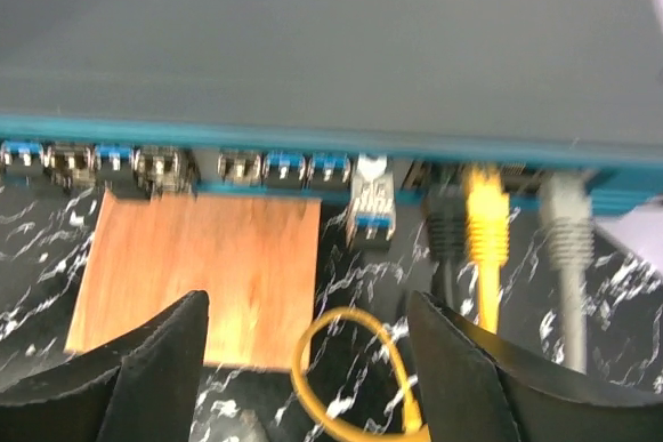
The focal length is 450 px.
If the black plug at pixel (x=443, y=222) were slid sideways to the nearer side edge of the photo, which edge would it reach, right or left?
Right
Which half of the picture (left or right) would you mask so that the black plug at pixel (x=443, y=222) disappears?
Right
